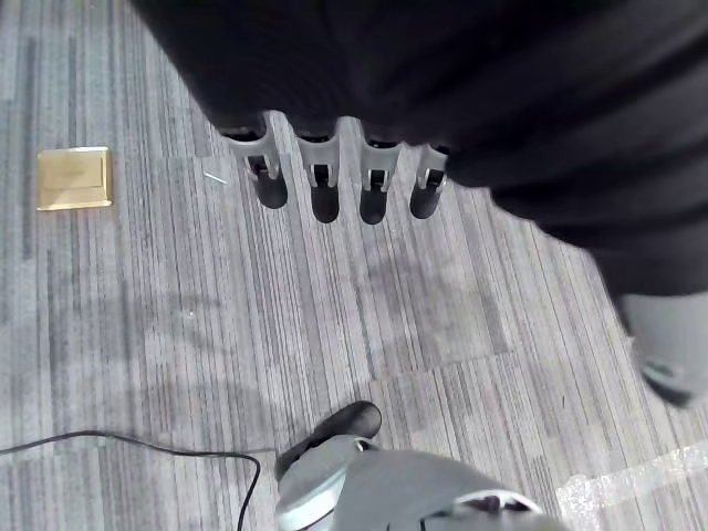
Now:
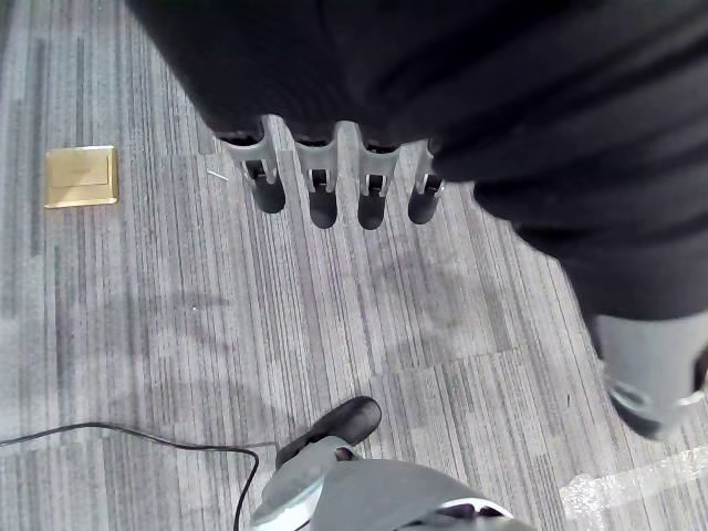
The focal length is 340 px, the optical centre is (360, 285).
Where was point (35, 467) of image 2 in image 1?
[29, 478]
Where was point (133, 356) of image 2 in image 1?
[129, 362]
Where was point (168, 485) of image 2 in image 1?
[166, 493]
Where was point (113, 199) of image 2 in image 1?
[107, 202]
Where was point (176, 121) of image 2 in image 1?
[172, 122]
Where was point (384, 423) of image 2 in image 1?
[384, 427]
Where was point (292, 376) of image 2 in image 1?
[291, 381]
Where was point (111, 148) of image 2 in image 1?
[105, 150]
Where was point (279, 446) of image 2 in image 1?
[278, 452]
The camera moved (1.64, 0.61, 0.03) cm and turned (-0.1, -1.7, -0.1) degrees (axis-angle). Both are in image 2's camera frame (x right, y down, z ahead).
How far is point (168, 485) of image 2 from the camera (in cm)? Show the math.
In image 1: (166, 493)
Lens distortion: small
Without the rotation = (166, 493) rotated by (0.1, 1.7, 0.1) degrees = (179, 488)
Shift in x = 179 - 168 = 11 px
Pixels from centre = 179 - 360 = -181 px
Depth = (focal length * move right - pixels from centre * move ahead) / shift = (340 * 1.64 - (-181) * 0.03) / 11 = (557.6 - (-5.43)) / 11 = 563.03 / 11 = 51.2 cm
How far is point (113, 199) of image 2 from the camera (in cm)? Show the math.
In image 1: (107, 202)
Lens distortion: small
Without the rotation = (107, 202) rotated by (0.1, 1.7, 0.1) degrees = (122, 203)
Shift in x = 122 - 113 = 9 px, too small to triangulate
Depth by eye: about 57.1 cm
